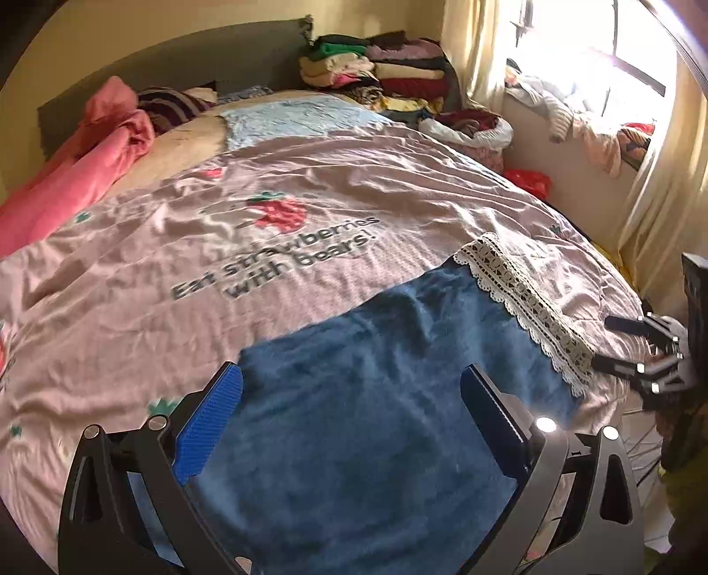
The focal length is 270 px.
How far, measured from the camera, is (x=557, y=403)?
0.176 metres

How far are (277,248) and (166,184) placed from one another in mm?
344

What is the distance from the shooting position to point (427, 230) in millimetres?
338

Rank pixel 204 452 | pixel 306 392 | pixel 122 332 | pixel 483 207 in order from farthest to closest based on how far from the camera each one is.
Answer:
pixel 483 207 > pixel 122 332 > pixel 306 392 > pixel 204 452

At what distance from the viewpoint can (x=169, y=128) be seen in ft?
2.958

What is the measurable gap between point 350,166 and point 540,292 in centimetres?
33.3

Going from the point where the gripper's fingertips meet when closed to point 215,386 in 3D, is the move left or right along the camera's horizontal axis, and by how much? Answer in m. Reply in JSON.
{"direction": "left", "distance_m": 0.047}

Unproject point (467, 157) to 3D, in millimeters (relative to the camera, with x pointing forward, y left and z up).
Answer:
(598, -300, 346)

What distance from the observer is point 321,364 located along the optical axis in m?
0.199

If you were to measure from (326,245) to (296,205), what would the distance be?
3.86 inches

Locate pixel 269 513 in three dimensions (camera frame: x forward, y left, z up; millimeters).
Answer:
(122, 51, -140)

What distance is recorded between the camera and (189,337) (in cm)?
21.5

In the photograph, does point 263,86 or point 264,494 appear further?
point 263,86

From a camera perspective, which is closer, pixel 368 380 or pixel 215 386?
pixel 215 386

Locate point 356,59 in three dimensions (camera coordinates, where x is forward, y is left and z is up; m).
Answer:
(1.203, -0.034, 1.399)

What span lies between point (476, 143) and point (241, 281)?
4.708ft

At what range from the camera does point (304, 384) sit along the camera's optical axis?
18.6 cm

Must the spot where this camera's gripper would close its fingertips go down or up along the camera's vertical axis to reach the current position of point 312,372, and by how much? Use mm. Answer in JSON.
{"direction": "down", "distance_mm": 25}

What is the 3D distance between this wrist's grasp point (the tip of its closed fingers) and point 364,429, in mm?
67

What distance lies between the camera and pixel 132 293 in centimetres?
23.7

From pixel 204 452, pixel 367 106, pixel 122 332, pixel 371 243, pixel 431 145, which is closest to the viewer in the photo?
pixel 204 452

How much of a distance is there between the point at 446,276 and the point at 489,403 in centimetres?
18.7

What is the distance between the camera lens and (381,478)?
145 millimetres

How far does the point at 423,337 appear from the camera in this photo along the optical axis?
21.5 centimetres

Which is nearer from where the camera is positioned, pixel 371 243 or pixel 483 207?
pixel 371 243

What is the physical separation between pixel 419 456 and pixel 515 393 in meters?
0.095

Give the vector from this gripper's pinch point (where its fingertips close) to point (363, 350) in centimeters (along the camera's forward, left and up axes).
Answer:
(7.8, -1.0, -1.2)
